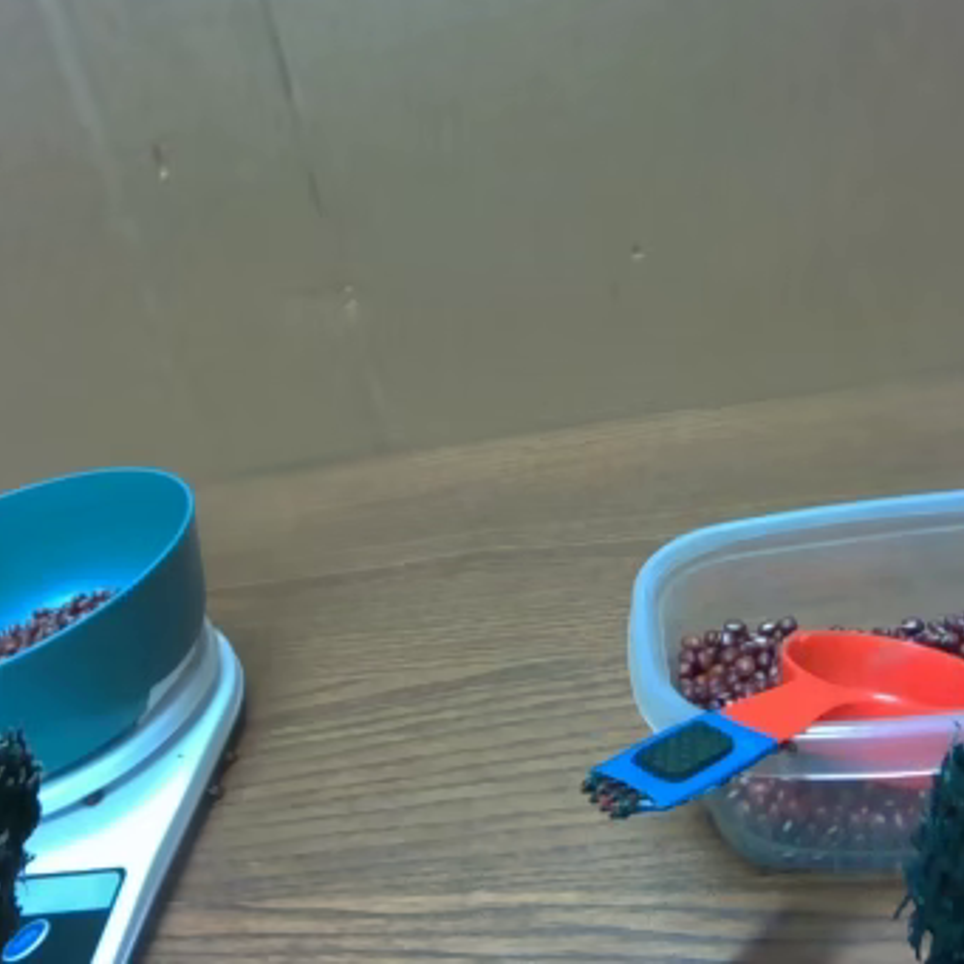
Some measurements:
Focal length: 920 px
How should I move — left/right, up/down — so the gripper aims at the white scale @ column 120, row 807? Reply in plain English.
Needs 14.1 cm left and 19.6 cm down to point at the white scale @ column 120, row 807.
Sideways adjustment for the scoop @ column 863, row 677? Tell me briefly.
11.5 cm right or so.
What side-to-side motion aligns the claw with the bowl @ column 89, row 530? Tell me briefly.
Roughly 19.6 cm left.
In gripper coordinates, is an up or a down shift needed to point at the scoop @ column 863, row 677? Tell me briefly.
Go down.
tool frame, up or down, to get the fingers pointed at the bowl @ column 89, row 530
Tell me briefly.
Go down.
